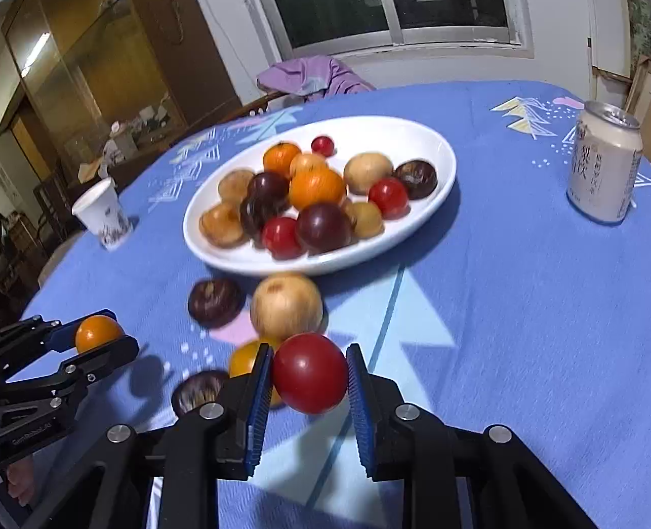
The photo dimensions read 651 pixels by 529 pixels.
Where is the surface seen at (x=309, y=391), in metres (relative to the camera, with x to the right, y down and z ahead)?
(-0.006, 0.046, 0.108)

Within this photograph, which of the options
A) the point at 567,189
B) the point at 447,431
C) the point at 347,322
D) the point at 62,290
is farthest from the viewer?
the point at 62,290

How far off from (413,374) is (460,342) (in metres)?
0.03

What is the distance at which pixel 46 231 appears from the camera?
151.9cm

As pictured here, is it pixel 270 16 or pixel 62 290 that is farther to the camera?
pixel 270 16

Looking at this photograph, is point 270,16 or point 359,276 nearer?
point 359,276

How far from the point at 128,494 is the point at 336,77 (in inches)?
45.09

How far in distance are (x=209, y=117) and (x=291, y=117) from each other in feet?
2.94

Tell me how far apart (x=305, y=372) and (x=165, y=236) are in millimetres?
312

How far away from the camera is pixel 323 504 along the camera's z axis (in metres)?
0.12

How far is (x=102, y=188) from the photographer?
1.165ft

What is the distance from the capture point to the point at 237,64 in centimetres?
124.6

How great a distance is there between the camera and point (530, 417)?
11.9 centimetres

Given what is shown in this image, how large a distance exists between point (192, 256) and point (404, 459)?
281 millimetres

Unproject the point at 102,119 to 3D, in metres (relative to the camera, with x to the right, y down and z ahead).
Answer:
(-1.326, -0.891, 1.368)

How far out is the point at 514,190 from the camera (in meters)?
0.24

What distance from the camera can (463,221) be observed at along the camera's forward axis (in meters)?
0.23

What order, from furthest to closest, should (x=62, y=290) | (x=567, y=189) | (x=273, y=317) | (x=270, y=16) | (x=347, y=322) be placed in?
(x=270, y=16) > (x=62, y=290) > (x=567, y=189) > (x=347, y=322) > (x=273, y=317)

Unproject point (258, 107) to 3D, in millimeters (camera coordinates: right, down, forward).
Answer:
(-258, -626, 1104)

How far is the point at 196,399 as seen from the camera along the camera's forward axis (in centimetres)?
15.7

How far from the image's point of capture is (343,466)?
13.1cm

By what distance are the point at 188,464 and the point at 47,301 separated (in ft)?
1.55

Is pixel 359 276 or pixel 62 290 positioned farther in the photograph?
pixel 62 290
